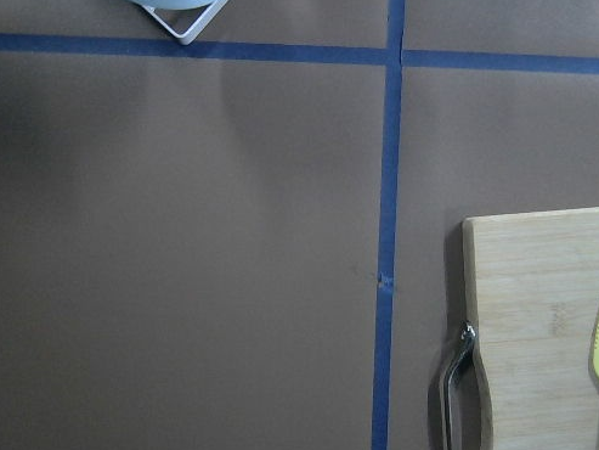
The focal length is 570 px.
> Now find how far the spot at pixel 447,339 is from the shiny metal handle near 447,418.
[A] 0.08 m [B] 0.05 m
[B]
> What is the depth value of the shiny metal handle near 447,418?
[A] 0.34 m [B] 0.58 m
[A]
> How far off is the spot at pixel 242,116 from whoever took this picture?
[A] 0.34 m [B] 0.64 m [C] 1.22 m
[A]
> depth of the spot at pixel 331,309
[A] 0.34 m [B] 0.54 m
[A]
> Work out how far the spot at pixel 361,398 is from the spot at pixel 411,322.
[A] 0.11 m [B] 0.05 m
[B]
